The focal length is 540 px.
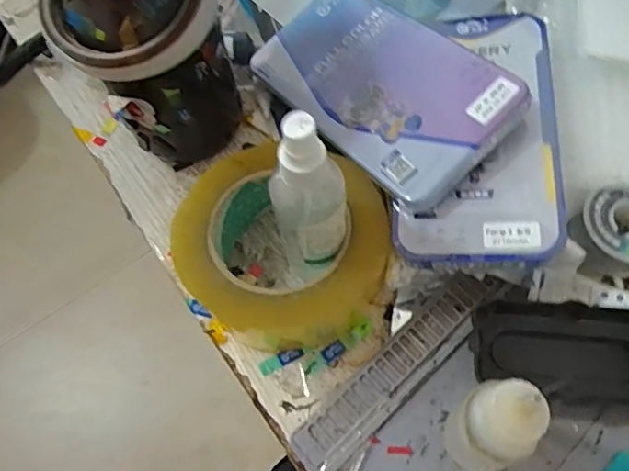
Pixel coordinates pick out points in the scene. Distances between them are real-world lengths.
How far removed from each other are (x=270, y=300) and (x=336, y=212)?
0.064m

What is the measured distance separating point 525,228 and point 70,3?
0.909 feet

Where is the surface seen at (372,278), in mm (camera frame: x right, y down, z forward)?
(35, 25, 315)

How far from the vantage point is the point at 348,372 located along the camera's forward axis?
12.62 inches

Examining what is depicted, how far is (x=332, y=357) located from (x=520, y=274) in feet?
0.415

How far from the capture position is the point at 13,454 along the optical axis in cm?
102.0

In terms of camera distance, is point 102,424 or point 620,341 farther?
point 102,424

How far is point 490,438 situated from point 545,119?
18.7 cm

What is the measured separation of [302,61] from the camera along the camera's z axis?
0.372 metres

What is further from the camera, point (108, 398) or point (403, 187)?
point (108, 398)

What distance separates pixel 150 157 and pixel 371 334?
206 mm

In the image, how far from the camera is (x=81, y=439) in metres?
1.024

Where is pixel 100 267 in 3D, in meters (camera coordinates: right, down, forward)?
(-0.438, 0.064, 1.164)

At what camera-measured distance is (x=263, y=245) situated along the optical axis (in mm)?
363

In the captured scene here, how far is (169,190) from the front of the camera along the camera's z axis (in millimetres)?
388

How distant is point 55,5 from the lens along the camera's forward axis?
30.3 centimetres

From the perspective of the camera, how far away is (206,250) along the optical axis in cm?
31.2

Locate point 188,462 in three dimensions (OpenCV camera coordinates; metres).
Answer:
(-0.218, 0.400, 1.003)

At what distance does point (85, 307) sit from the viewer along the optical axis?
3.711 feet

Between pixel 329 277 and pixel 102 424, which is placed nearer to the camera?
pixel 329 277

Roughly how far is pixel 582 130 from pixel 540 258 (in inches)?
3.94
